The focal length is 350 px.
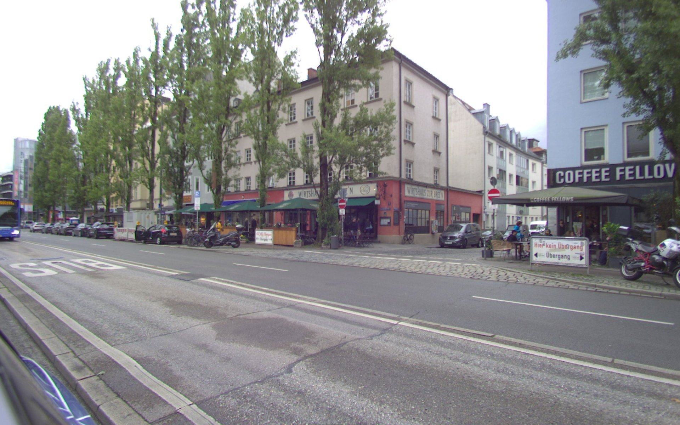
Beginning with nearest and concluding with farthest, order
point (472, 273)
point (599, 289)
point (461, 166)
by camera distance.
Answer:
point (599, 289), point (472, 273), point (461, 166)

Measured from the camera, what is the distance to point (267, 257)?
1652 centimetres

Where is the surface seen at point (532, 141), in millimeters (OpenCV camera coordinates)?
(35151, -12085, 62803)

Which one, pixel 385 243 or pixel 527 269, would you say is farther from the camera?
pixel 385 243

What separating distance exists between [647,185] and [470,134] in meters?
25.3

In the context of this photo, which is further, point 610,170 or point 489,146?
point 489,146

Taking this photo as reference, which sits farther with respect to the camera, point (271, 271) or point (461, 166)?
point (461, 166)

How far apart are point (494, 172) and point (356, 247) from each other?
26815 millimetres

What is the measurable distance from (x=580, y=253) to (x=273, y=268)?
9.24m

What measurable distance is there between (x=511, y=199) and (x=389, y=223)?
39.3 feet

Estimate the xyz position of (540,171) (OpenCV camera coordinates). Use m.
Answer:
(33.42, -6.31, 57.29)

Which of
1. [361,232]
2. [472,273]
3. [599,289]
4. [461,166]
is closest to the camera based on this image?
[599,289]

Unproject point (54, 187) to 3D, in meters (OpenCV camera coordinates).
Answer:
(-54.98, -4.51, 69.23)

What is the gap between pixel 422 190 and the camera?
28.8 metres

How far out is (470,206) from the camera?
121 ft

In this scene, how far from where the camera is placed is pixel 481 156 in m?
39.6

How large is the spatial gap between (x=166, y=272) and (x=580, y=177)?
19206mm

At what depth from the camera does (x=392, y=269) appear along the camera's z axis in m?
12.1

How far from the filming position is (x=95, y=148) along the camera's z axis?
47.4 metres

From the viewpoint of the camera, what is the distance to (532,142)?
206ft

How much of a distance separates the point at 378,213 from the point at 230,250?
11168mm

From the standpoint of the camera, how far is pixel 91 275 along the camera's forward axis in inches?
354

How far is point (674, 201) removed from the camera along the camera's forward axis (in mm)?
12392
